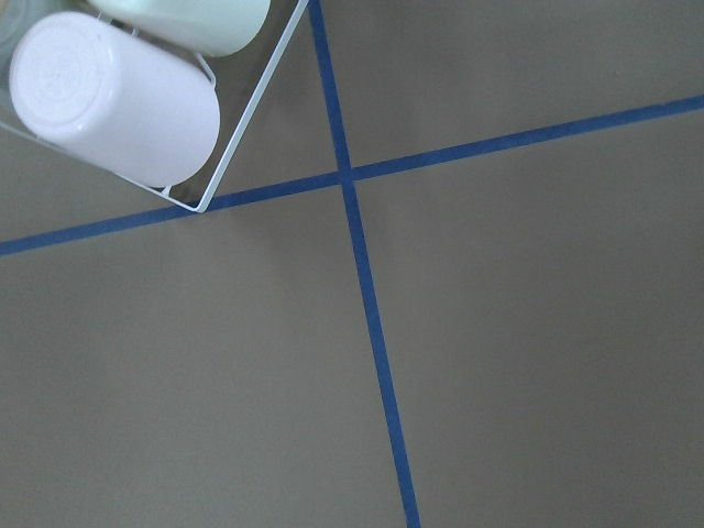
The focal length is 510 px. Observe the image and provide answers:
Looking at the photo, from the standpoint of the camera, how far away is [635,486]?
36.7 cm

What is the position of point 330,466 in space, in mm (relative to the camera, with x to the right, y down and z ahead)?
(-16, 147, 376)

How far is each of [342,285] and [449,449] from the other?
0.14 m

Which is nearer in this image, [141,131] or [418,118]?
[141,131]

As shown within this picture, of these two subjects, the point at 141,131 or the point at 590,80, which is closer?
the point at 141,131

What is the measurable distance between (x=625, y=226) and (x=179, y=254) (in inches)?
12.83

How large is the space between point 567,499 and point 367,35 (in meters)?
0.37

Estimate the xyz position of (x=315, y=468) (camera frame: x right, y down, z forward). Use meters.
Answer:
(-0.028, 0.148, 0.376)

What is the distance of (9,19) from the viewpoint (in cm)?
22.7

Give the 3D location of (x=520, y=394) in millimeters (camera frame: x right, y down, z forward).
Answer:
(122, 92, 371)

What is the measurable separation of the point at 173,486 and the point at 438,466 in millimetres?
197

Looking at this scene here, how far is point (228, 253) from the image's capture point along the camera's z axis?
14.97 inches

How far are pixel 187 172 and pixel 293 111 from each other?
118mm

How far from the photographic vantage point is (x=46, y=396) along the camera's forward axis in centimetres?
38.5

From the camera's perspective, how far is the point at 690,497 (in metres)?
0.36

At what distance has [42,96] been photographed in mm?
225

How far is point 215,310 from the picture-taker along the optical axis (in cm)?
38.0

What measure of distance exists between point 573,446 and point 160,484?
30.5cm

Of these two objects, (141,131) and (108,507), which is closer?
(141,131)

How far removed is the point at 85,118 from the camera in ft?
0.73

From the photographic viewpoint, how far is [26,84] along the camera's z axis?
0.742 feet
